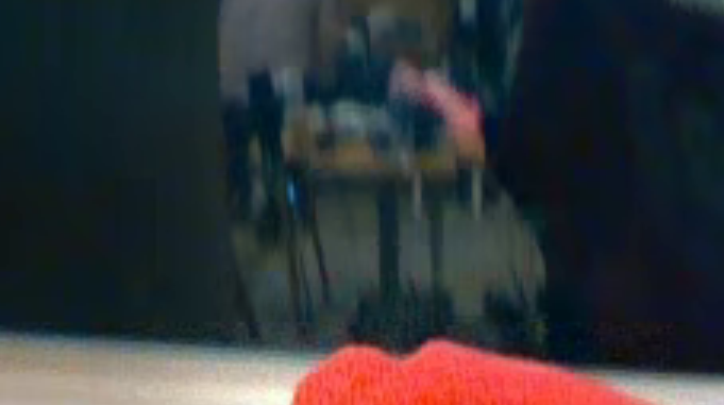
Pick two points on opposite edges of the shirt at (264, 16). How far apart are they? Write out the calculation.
Physical size: about 8.8 cm
Edge pixels: (221, 18), (332, 13)
Apparent size = sqrt((332 - 221)^2 + (18 - 13)^2) = 111 px
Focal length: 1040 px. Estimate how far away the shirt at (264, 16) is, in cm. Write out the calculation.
Depth = focal length * physical size / apparent size = 1040 * 8.8 / 111 = 82.5 cm
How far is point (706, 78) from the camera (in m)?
0.712
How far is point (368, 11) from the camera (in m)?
0.780
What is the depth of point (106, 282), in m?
0.866
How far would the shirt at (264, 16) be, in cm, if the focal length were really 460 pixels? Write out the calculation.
Depth = focal length * physical size / apparent size = 460 * 8.8 / 111 = 36.5 cm
